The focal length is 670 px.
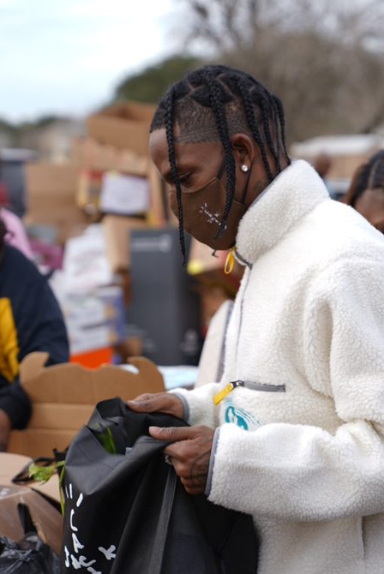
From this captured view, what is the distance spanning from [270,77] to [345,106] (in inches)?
255

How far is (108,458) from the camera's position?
3.77 ft

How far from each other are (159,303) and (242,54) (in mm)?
8010

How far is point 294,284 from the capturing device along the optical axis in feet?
3.44

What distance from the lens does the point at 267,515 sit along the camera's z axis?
3.25 ft

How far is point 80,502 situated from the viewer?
112 cm

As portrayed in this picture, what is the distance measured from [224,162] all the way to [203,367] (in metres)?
1.20

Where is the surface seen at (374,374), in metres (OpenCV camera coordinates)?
(0.26, 0.13, 0.95)

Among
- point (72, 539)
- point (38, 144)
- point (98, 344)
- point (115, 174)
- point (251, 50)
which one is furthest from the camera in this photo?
point (38, 144)

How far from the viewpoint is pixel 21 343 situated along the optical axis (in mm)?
2283

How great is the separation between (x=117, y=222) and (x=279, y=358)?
16.4ft

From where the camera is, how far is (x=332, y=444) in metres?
0.97

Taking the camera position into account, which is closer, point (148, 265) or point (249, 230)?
point (249, 230)

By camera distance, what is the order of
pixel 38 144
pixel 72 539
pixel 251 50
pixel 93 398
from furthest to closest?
1. pixel 38 144
2. pixel 251 50
3. pixel 93 398
4. pixel 72 539

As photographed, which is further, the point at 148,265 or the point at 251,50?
the point at 251,50

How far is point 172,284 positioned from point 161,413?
426 cm

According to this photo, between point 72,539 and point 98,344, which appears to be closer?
point 72,539

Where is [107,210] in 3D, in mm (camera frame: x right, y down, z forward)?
(-788, -716, 6270)

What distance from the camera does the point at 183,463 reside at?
1.02m

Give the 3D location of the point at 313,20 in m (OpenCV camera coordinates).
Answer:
(2.59, -5.70, 14.23)

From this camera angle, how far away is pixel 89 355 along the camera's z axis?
503 cm

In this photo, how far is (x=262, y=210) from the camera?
1135 millimetres

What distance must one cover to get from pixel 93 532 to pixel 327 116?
16.0m
